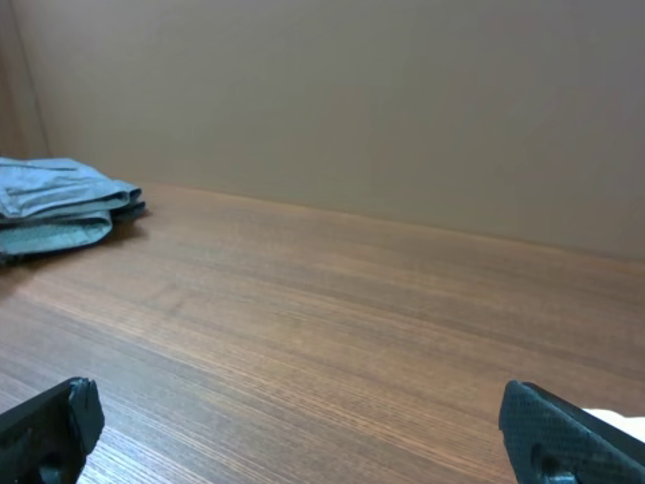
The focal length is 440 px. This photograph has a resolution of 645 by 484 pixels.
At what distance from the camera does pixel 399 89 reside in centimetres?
57.2

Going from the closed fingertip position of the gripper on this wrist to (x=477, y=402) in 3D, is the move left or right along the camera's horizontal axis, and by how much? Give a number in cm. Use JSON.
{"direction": "right", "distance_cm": 12.3}

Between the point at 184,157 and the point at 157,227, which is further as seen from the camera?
the point at 184,157

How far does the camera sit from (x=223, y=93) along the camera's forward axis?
0.689 meters

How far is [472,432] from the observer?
1.029 ft

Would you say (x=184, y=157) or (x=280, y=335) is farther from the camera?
(x=184, y=157)

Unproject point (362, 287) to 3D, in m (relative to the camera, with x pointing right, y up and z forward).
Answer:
(0.044, -0.050, 0.490)

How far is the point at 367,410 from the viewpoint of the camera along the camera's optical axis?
33.0 centimetres

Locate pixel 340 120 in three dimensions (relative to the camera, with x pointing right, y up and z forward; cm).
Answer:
(2.5, 17.4, 62.5)

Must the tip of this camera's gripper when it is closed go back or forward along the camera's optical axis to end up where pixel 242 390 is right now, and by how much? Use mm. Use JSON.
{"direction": "forward", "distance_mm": 253}

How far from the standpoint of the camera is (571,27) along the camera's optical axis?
0.470m

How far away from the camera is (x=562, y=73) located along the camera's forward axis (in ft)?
1.613

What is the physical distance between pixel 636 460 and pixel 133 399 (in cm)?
34.9

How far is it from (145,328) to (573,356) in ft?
1.285

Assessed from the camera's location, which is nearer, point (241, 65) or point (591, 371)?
point (591, 371)

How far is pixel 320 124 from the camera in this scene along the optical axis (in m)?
0.642

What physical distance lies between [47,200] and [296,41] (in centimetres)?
39.7

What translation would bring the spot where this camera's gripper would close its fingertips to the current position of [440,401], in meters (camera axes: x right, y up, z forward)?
(0.095, -0.088, 0.245)

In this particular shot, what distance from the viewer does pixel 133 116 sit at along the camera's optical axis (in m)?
0.793

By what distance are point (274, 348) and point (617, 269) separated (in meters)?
0.410

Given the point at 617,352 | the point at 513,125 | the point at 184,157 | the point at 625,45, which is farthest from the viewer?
the point at 184,157

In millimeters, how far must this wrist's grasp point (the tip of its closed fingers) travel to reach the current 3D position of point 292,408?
256

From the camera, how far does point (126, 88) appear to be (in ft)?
2.525

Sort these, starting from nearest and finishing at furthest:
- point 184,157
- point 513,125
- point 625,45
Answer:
point 625,45 < point 513,125 < point 184,157

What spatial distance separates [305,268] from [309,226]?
0.412 ft

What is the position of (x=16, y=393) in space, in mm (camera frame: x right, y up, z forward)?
(-251, -124, 342)

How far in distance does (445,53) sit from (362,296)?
1.021ft
